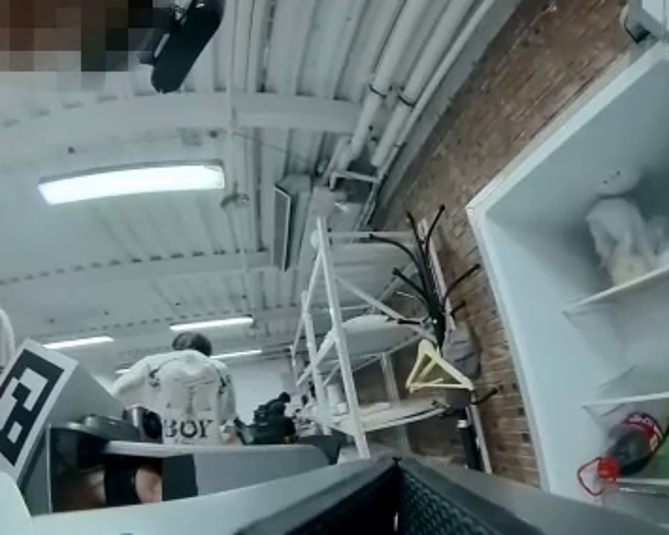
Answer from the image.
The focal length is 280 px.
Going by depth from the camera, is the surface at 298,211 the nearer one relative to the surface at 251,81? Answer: no
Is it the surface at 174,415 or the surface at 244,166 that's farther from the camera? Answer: surface at 244,166
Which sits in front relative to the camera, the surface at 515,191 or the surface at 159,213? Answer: surface at 515,191
